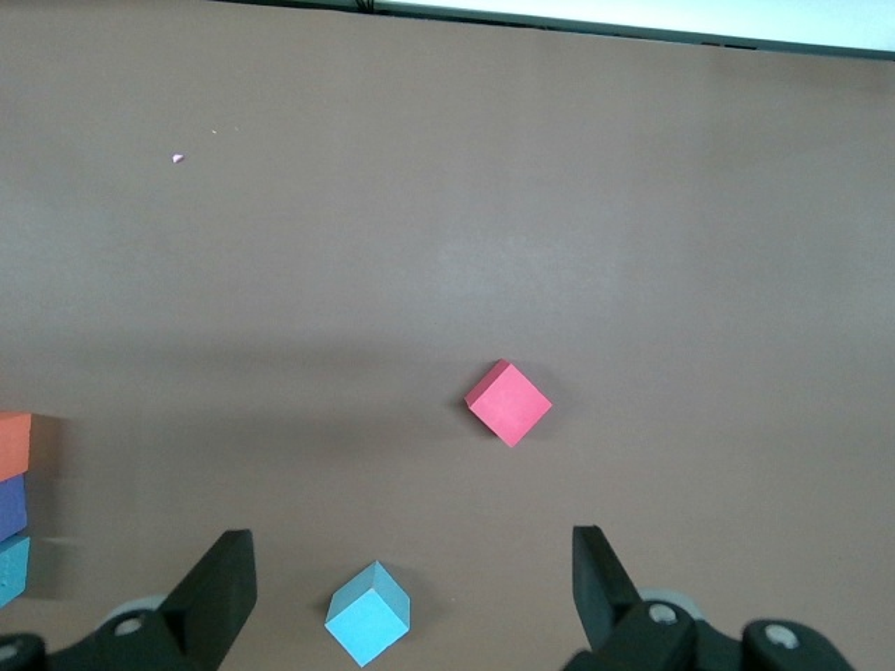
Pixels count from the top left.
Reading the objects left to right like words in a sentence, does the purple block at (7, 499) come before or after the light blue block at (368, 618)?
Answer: before
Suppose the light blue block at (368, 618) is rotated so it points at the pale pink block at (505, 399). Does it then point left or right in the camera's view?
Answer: right
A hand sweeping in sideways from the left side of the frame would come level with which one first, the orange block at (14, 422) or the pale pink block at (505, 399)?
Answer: the orange block
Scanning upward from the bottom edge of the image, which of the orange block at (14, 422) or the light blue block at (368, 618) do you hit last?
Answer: the orange block
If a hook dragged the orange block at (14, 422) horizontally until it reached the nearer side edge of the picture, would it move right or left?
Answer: left
